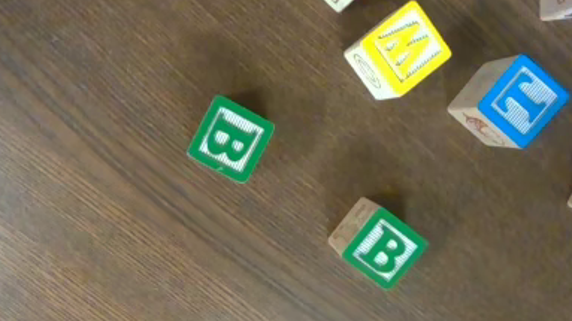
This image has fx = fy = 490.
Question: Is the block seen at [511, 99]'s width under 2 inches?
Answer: yes

